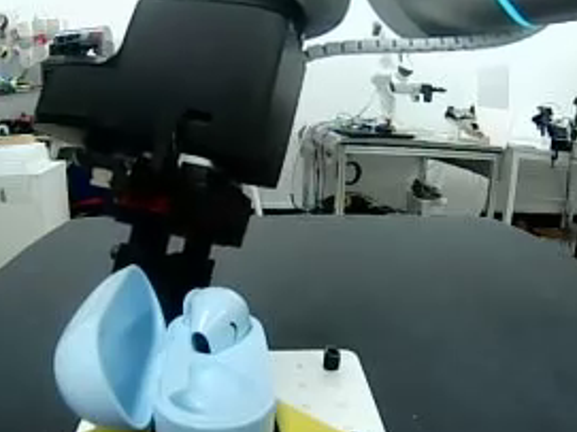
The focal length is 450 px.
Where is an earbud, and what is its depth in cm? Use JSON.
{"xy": [218, 313], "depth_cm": 10.1}
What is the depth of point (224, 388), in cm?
8.8
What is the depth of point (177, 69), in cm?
15.7
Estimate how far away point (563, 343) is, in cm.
27.7
